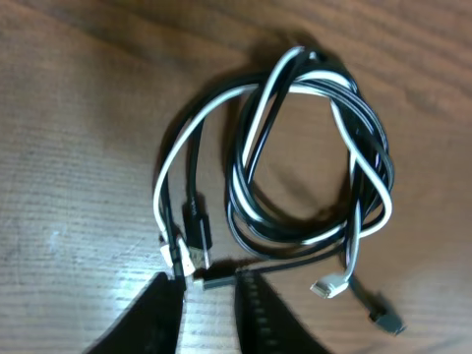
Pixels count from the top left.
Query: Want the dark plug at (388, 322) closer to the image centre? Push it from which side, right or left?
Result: Right.
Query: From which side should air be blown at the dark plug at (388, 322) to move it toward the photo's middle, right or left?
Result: Right.
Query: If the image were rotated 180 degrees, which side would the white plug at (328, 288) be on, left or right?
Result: Left.
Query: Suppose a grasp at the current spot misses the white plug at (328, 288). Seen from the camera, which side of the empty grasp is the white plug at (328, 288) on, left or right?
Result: Right.
